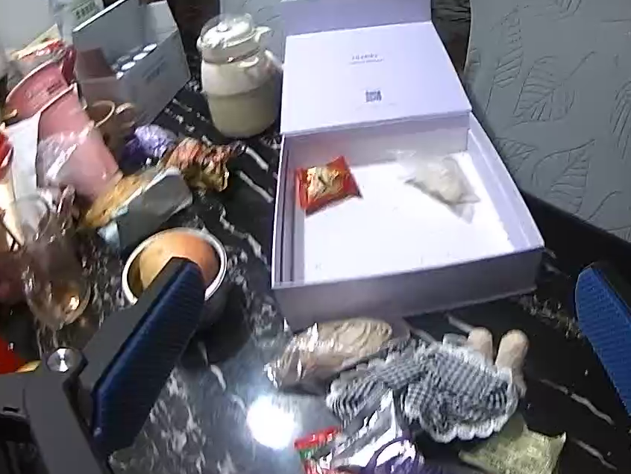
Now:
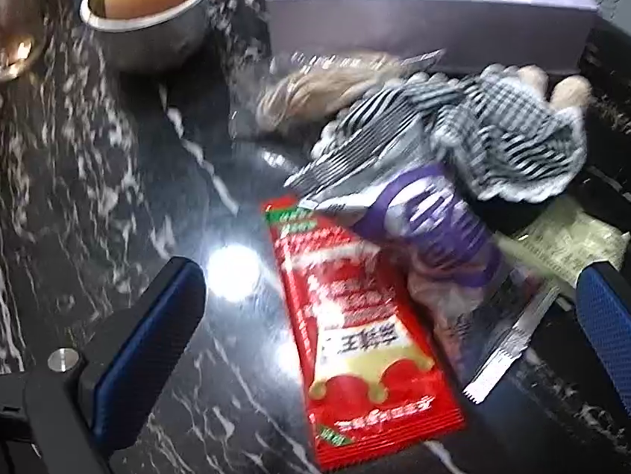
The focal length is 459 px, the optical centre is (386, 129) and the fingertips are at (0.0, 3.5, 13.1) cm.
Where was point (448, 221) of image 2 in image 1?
[414, 470]
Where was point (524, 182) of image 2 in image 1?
[475, 423]
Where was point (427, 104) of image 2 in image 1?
[399, 386]
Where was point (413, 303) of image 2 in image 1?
out of view
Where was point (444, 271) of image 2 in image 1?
out of view
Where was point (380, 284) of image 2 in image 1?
out of view
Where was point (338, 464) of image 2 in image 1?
out of view
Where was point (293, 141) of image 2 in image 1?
[311, 391]
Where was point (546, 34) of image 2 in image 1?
[502, 273]
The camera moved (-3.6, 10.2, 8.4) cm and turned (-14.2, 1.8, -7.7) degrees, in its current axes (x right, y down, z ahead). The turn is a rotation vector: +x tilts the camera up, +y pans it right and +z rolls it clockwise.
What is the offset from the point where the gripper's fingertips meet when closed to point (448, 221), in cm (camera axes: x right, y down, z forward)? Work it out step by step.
In image 1: (414, 470)
Lens distortion: too large to triangulate
Estimated depth ≈ 16.3 cm
Right of the camera = (x - centre x) × depth / focal length = (448 - 386) × 16.3 / 459 = 2.2 cm
Down from the camera = (y - centre y) × depth / focal length = (221 - 129) × 16.3 / 459 = 3.3 cm
Offset = (right, down, depth) - fingertips = (2.2, 3.3, 16.3) - (0.0, 3.5, 13.1) = (2.2, -0.2, 3.2) cm
Would closing now pinch that exact spot? no
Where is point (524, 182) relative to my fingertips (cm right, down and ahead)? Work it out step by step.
In image 1: (475, 423)
Lens distortion: too large to triangulate
Estimated depth ≈ 20.2 cm
Right of the camera ≈ 6.3 cm
Down from the camera ≈ 2.4 cm
Offset = (right, down, depth) - fingertips = (6.3, 2.4, 20.2) - (0.0, 3.5, 13.1) = (6.3, -1.1, 7.1) cm
Would closing now pinch that exact spot? no
